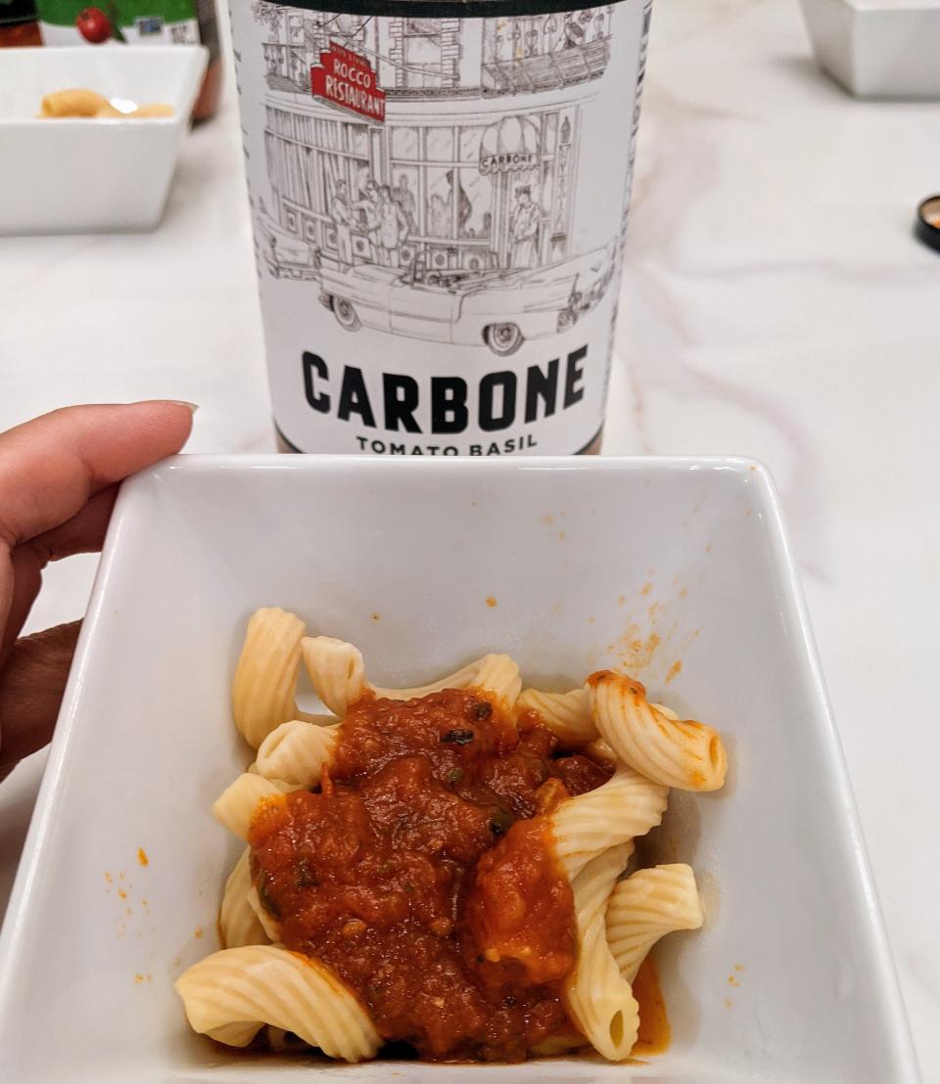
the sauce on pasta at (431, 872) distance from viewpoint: 26.6 cm
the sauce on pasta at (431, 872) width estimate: 6.1 cm
